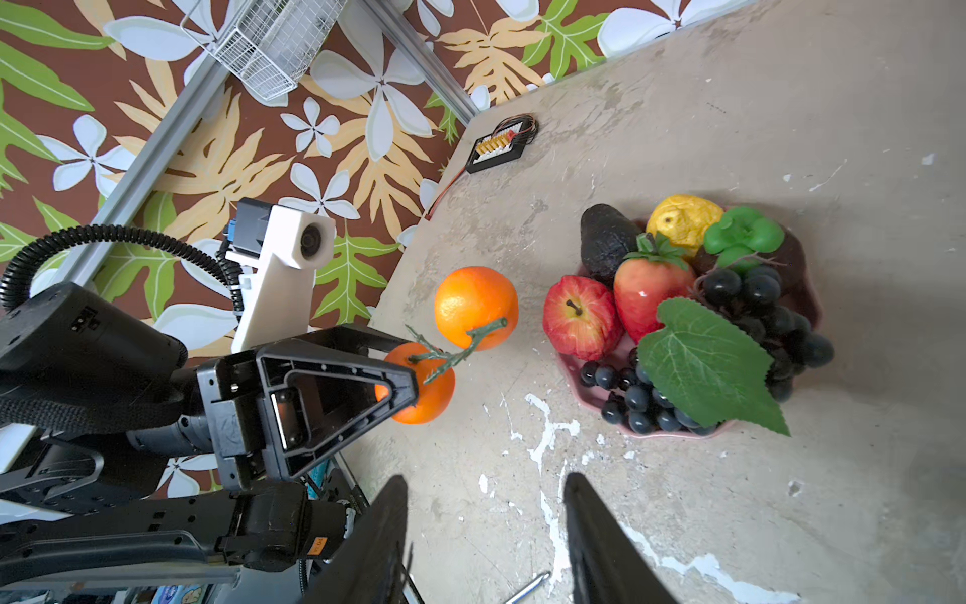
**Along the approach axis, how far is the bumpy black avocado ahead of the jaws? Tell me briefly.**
Around 23.1 centimeters to go.

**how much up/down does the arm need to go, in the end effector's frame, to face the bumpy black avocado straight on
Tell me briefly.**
0.3 centimeters up relative to the gripper axis.

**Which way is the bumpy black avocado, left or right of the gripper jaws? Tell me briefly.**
Looks like right.

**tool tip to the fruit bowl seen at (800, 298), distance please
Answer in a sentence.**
That's about 24.8 centimeters.

